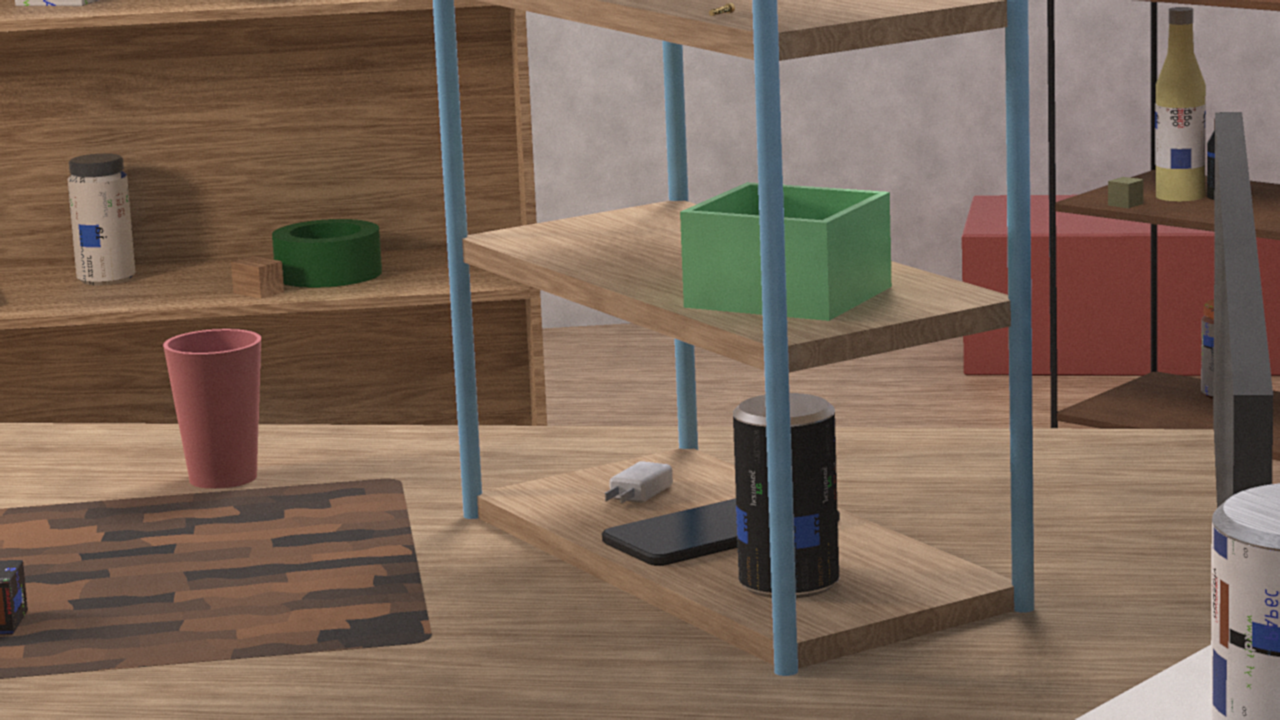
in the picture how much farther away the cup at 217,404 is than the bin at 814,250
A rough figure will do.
The cup at 217,404 is farther by 0.4 m.
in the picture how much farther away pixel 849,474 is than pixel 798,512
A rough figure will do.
Pixel 849,474 is farther by 0.3 m.
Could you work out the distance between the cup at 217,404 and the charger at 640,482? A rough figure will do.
~0.3 m
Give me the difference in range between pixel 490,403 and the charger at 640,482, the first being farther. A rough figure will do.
by 1.2 m
